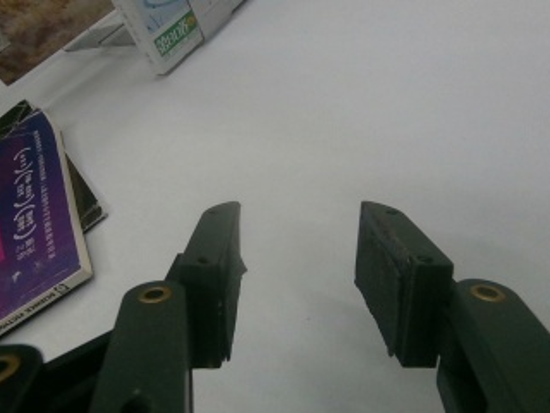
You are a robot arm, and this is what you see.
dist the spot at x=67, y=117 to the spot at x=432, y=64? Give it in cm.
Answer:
28.6 centimeters or so.
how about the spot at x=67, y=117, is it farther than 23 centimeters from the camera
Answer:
yep
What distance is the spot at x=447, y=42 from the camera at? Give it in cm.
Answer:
It's about 21.9 centimeters away.
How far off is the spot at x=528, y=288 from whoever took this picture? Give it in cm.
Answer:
The spot at x=528, y=288 sits about 12.1 centimeters away.
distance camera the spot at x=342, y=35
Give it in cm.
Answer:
Depth: 26.1 centimeters.
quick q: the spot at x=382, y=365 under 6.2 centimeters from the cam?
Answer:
nope
